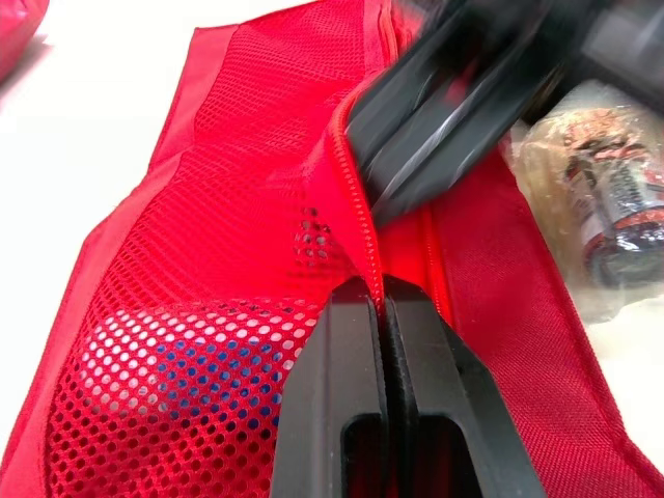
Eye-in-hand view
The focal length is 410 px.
From the camera's viewpoint, is the point at column 76, row 275 closer in than the point at column 538, row 291?
No.

What's the depth to the point at column 353, row 224? A rough figure will do.
Approx. 9 cm.

How far away from the viewer does the point at column 558, row 450 sit? A rough figure will do.
Approx. 9 cm.

Is the point at column 176, row 231 at a shallower depth than the point at column 144, row 129?
Yes.

Where along the depth axis is the point at column 639, row 147, counting from the camera? A rough figure will do.
Approx. 13 cm.

How far apart are the point at column 639, row 147 and the point at column 353, row 224 in real space, point to point? A rough figure will do.
Approx. 11 cm.

Using depth, how far is the point at column 538, row 291 from the point at column 144, row 129? A rough figure will do.
Approx. 22 cm.

